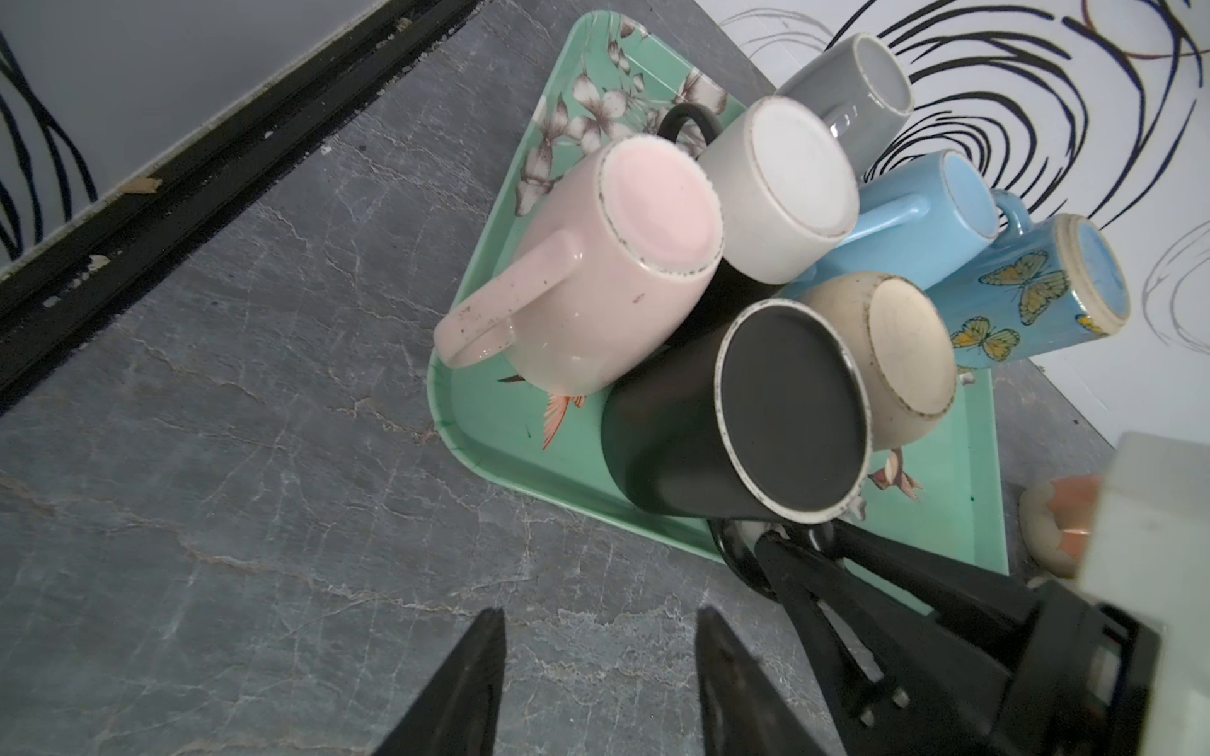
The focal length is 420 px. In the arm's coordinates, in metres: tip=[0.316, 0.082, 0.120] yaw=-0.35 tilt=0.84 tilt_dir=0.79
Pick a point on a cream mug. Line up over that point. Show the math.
Cream mug: pixel (888, 324)
Going straight down, the gripper lands at: (489, 571)
Error right in the picture ~ 0.158 m
Error up in the picture ~ 0.101 m
Picture right, in the arm's axes = (cos(yaw), sin(yaw)) = (cos(-0.35), sin(-0.35)) = (0.939, -0.343)
Picture up, in the arm's axes = (-sin(yaw), cos(yaw)) = (0.343, 0.939)
Move = error right * picture right + error up * picture up = 0.158 * (0.939, -0.343) + 0.101 * (0.343, 0.939) = (0.183, 0.041) m
Target = tip + move = (0.316, 0.082) + (0.183, 0.041) = (0.499, 0.123) m
Length of the move = sqrt(0.183**2 + 0.041**2) = 0.188 m
Lined up before moving (within 0.02 m)? 0.188 >= 0.02, so no
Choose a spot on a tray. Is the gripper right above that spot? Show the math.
Tray: pixel (489, 411)
Going straight down, the gripper lands at: (489, 571)
Error right in the picture ~ -0.006 m
Error up in the picture ~ 0.068 m
Picture right, in the arm's axes = (cos(yaw), sin(yaw)) = (cos(-0.35), sin(-0.35)) = (0.939, -0.343)
Picture up, in the arm's axes = (-sin(yaw), cos(yaw)) = (0.343, 0.939)
Move = error right * picture right + error up * picture up = -0.006 * (0.939, -0.343) + 0.068 * (0.343, 0.939) = (0.018, 0.066) m
Target = tip + move = (0.316, 0.082) + (0.018, 0.066) = (0.334, 0.148) m
Length of the move = sqrt(0.018**2 + 0.066**2) = 0.068 m
Lined up (within 0.02 m)? 0.068 >= 0.02, so no
